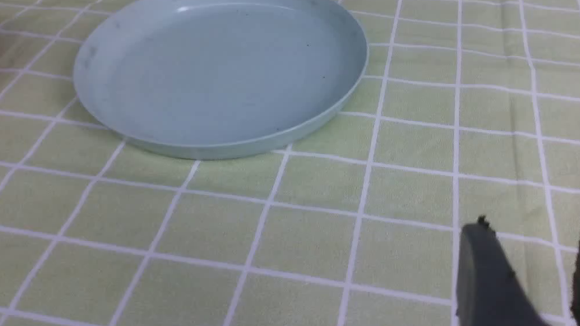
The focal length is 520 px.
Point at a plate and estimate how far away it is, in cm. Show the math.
Position in the image: (218, 69)
Edge pixels: (74, 84), (368, 55)
Apparent size = √((368 - 74)² + (84 - 55)²) = 295 px
True size ≈ 18.1 cm
Distance from the camera = focal length · true size / apparent size = 520 · 18.1 / 295 = 31.9 cm
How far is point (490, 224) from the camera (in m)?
0.262
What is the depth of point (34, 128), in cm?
31.7
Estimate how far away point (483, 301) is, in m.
0.082
